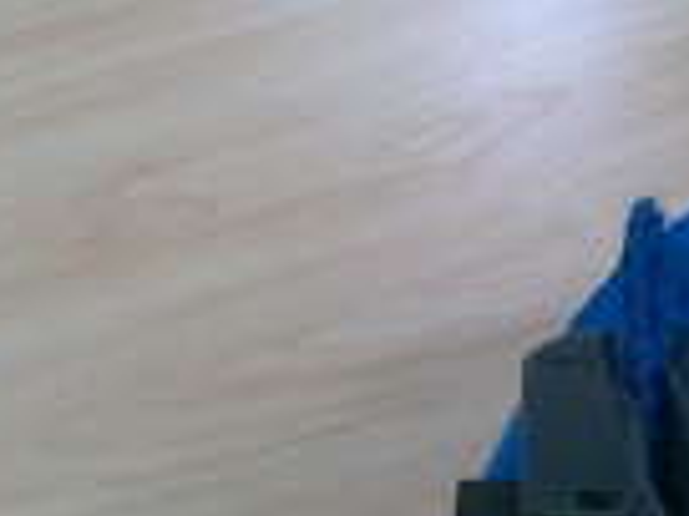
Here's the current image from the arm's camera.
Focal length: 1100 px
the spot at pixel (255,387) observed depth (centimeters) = 23.8
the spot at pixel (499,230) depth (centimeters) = 26.7
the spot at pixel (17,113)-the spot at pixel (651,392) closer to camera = spot at pixel (651,392)
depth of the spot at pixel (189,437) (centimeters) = 23.1
